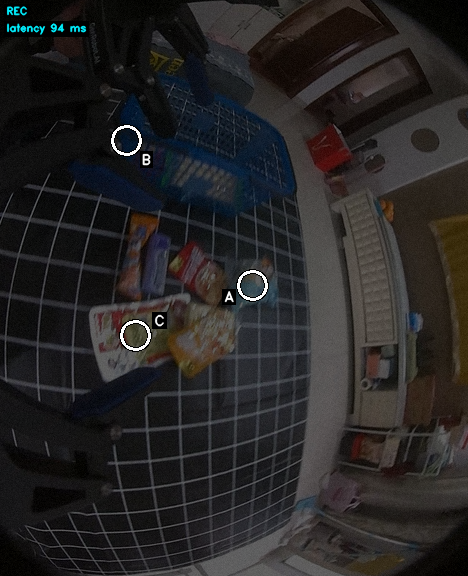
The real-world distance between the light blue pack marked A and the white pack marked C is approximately 0.185 metres.
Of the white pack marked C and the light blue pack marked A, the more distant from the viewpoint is the light blue pack.
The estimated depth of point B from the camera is 0.184 metres.
